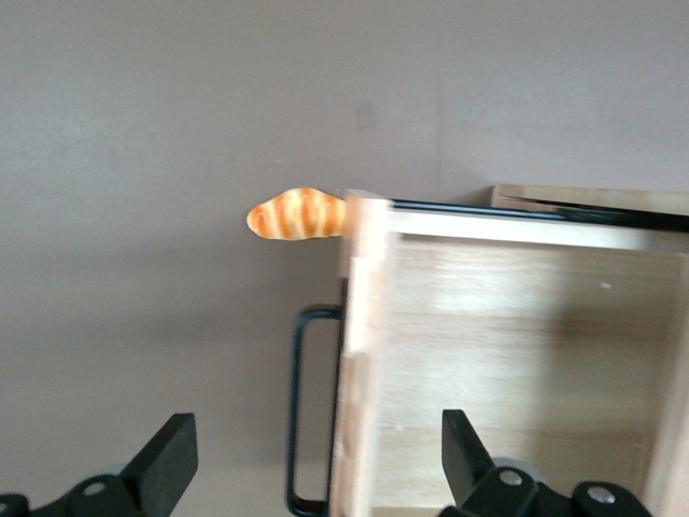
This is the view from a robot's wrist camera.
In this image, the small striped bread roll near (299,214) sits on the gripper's left.
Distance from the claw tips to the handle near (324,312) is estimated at 161 mm.
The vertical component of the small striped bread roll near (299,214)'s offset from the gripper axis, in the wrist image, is 55 mm up.
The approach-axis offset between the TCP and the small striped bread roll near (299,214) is 343 mm.
